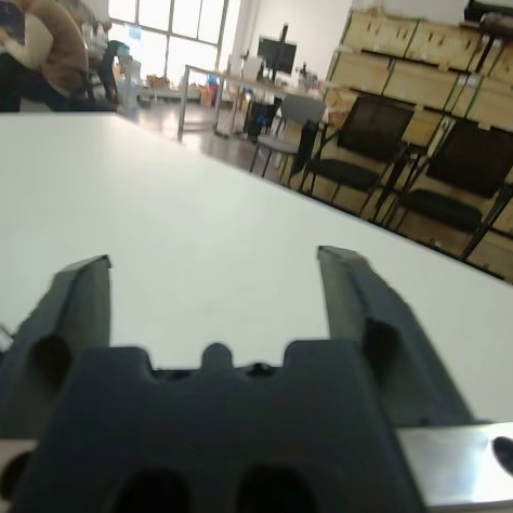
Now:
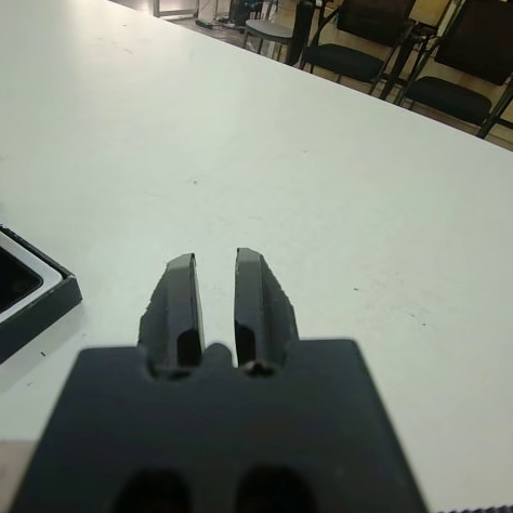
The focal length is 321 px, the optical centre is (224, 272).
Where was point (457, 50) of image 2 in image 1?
[446, 168]
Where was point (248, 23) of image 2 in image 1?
[259, 138]
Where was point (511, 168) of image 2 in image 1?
[500, 298]
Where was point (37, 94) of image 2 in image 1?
[71, 214]
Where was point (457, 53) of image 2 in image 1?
[446, 170]
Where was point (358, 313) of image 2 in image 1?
hidden
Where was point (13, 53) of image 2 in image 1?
[55, 173]
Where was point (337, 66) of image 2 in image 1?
[336, 176]
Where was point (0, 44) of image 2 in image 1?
[45, 163]
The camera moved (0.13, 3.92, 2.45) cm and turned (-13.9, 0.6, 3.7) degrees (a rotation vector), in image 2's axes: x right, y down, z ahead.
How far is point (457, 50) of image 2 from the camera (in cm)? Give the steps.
In image 1: (446, 168)
Lens distortion: small
With the camera's turn undone = (446, 168) rotated by (13.9, -0.6, -3.7) degrees = (458, 57)
Parallax in y = 57 - 50 = 7 px, too small to triangulate
Depth by eye ≈ 155.3 cm
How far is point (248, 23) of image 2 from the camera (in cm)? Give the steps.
In image 1: (259, 138)
Lens distortion: small
With the camera's turn undone = (259, 138) rotated by (13.9, -0.6, -3.7) degrees = (248, 32)
Parallax in y = 32 - 23 = 9 px, too small to triangulate
Depth by eye ≈ 185.8 cm
